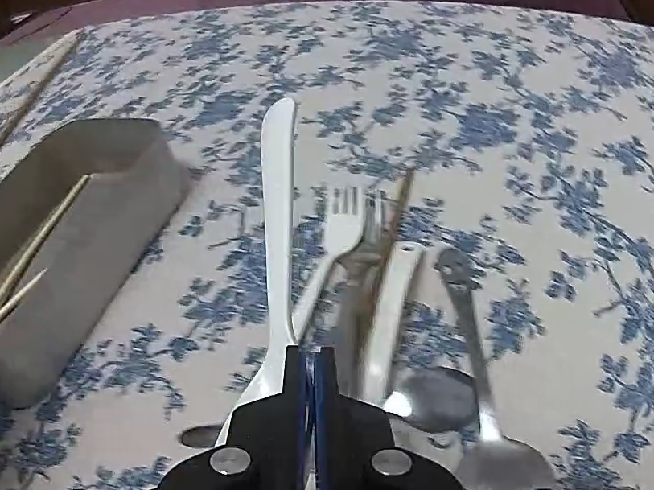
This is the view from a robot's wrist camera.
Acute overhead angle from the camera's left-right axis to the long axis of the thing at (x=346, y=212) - 80 degrees
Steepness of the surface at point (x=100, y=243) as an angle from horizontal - 89 degrees
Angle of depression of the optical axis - 45 degrees
